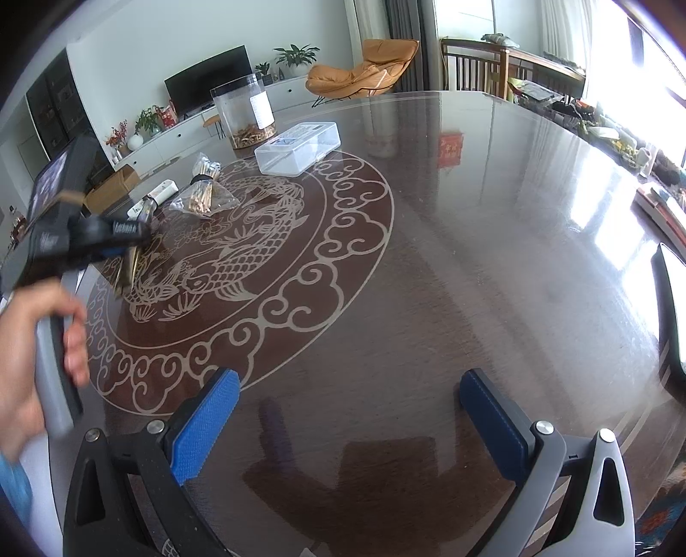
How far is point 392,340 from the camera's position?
0.436 feet

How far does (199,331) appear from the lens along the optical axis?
15.4 cm

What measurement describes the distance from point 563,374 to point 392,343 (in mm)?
99

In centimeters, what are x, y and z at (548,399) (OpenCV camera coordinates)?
(10.2, 5.3, 9.7)

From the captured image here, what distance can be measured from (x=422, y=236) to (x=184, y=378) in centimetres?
18.2

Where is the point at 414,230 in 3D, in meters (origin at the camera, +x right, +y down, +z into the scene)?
(0.048, -0.044, 0.179)

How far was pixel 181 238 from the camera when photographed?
22.7 centimetres

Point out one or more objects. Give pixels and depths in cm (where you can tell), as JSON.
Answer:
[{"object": "clear lidded plastic box", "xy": [298, 148]}, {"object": "clear jar", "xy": [247, 114]}, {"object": "tube", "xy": [131, 268]}, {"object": "glossy brown patterned table", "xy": [472, 257], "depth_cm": 15.7}]

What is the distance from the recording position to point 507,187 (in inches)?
7.90

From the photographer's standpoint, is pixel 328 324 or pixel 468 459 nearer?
pixel 468 459

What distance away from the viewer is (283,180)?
253 mm

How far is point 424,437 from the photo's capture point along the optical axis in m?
0.10

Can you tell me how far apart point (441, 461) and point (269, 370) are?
0.317ft

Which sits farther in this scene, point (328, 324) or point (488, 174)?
point (488, 174)

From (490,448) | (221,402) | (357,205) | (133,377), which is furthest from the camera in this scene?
(357,205)

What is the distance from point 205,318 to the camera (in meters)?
0.16

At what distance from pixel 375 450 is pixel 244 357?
87mm

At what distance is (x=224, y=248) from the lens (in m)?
0.20
